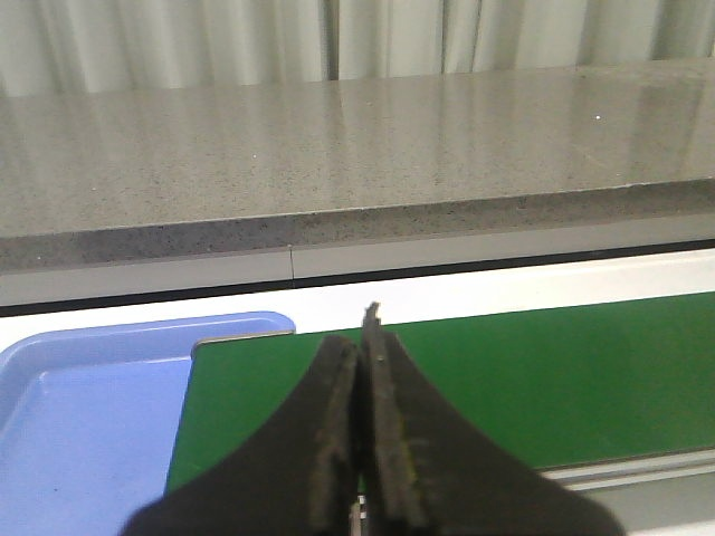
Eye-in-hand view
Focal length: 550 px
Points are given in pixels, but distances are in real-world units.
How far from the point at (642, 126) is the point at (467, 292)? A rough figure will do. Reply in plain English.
I'd say 40 centimetres.
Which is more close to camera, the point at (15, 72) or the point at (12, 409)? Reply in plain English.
Going with the point at (12, 409).
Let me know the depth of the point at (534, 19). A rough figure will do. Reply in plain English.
Maybe 109 centimetres.
